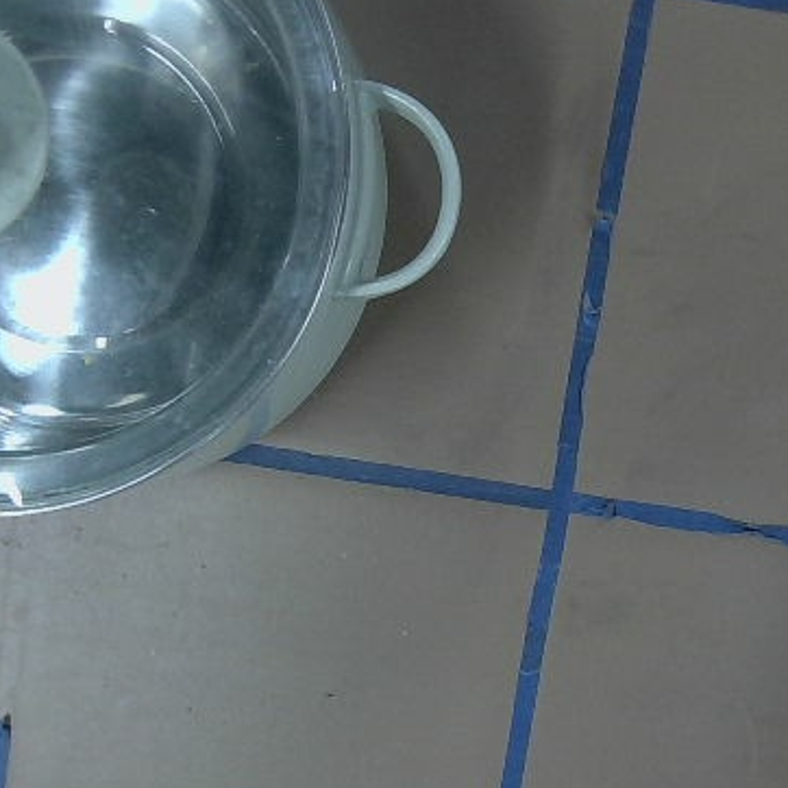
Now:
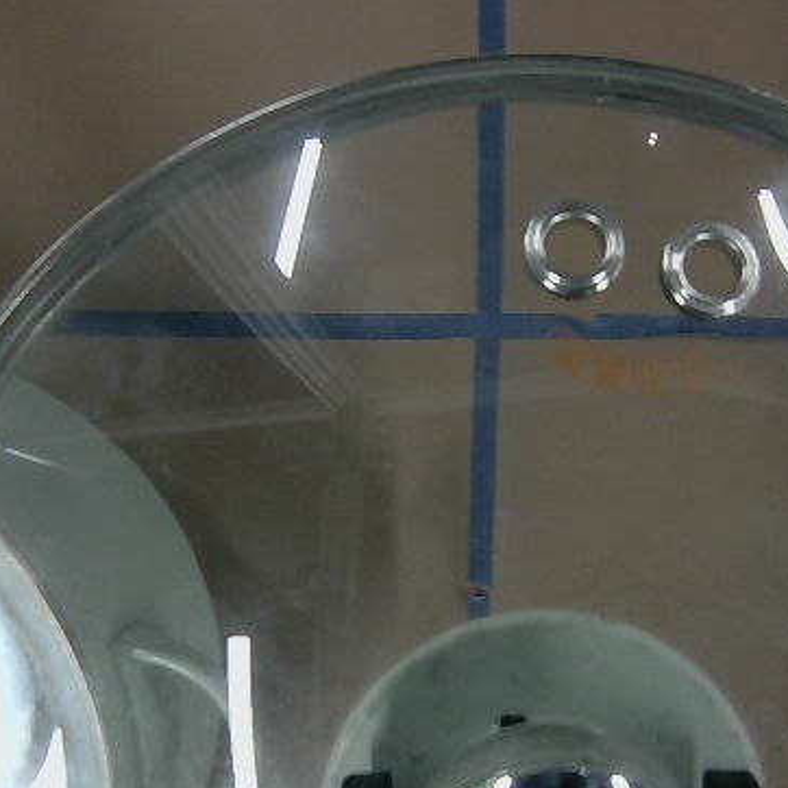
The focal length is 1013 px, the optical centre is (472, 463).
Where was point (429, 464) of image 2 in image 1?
[580, 95]
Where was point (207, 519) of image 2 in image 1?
hidden
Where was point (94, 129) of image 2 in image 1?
out of view
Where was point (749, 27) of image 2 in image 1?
out of view
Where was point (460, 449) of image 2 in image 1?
[609, 85]
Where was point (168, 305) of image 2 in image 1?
out of view
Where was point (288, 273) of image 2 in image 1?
out of view
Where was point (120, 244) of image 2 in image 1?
out of view
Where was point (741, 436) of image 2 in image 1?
out of view
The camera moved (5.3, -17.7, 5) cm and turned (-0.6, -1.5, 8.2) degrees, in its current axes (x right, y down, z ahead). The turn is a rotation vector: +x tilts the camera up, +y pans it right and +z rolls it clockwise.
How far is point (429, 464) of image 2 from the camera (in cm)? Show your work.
Match in image 1: (580, 95)
Lens distortion: small
Without the rotation = (580, 95) rotated by (0.6, 1.5, -8.2) degrees = (553, 68)
Parallax in y = 68 - 464 = -396 px
Pixels from centre = 68 - 463 = -395 px
Depth = (focal length * move down - pixels from centre * move ahead) / parallax = (1013 * (-17.7) - (-395) * 5) / (-396) = (-17930.1 - (-1975)) / (-396) = -15955.1 / (-396) = 40.3 cm
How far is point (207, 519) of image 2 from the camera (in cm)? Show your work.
Match in image 1: hidden, so can't triangulate
Estimated depth ~ 39.3 cm
